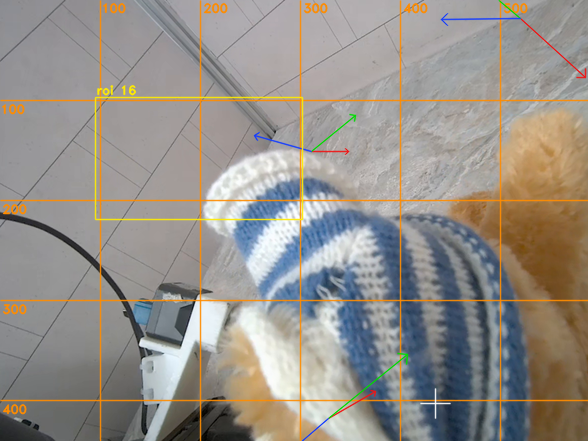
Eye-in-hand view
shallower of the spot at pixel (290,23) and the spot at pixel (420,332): the spot at pixel (420,332)
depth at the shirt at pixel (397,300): 0.06 meters
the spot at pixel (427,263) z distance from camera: 0.07 meters
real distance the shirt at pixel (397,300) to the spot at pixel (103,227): 0.73 meters
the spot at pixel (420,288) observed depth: 0.06 meters
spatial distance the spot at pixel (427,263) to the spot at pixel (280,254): 0.03 meters
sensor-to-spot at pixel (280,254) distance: 0.08 meters
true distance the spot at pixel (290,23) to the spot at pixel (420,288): 0.74 meters
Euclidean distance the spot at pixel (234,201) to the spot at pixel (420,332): 0.06 meters
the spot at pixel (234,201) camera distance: 0.09 meters
